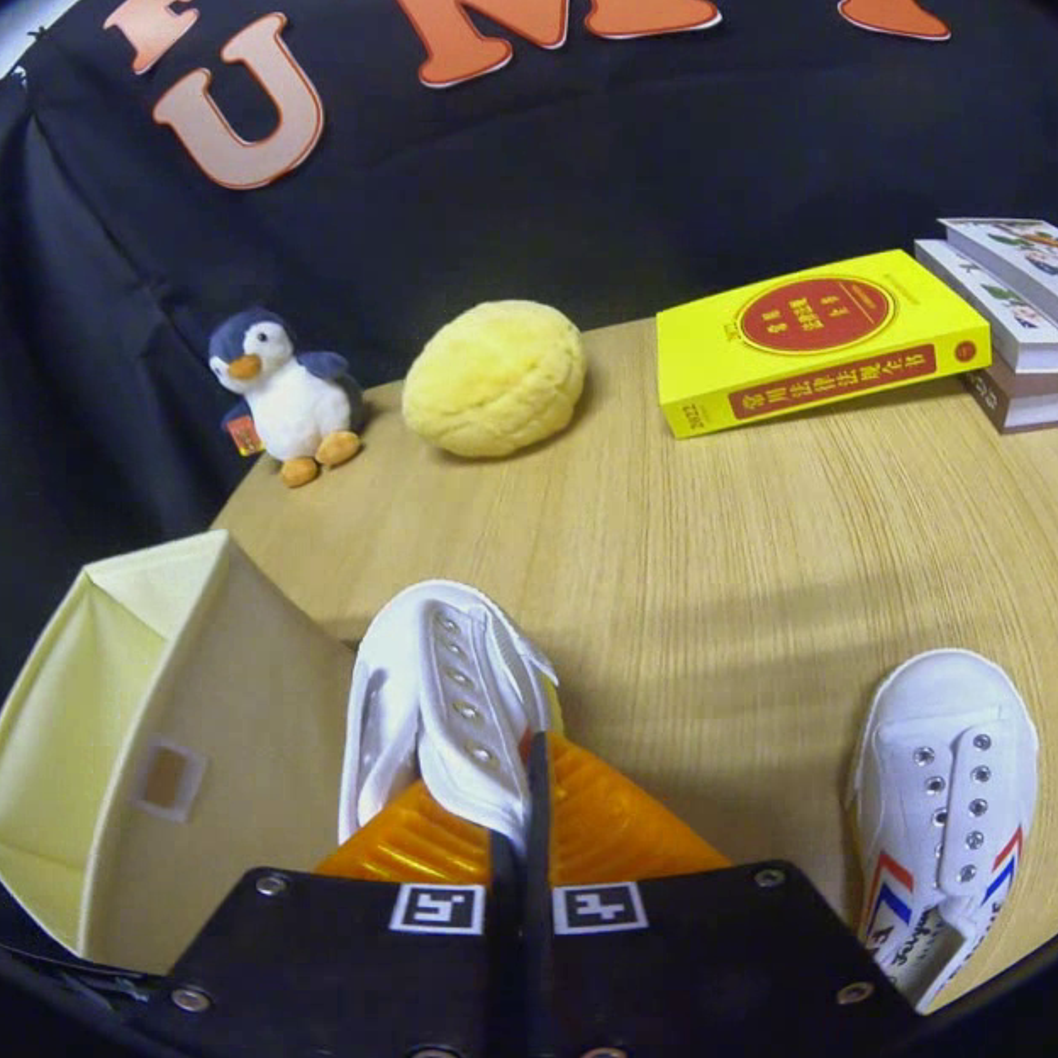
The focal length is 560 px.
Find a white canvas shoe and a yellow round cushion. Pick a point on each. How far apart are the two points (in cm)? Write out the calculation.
White canvas shoe: at (941, 787), depth: about 12.7 cm
Yellow round cushion: at (495, 372), depth: about 42.3 cm
Gap in the image plane: about 28.8 cm
Depth gap = 42.3 - 12.7 = 29.6 cm
Total distance = sqrt(gap in the image plane^2 + depth gap^2) = sqrt(28.8^2 + 29.6^2) = 41.3 cm
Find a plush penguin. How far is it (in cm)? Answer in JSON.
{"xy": [300, 392], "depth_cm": 56.7}
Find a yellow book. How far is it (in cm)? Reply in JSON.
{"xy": [828, 333], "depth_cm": 34.7}
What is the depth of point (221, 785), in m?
0.182
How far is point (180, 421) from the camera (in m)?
0.904
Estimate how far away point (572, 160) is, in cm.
51.2
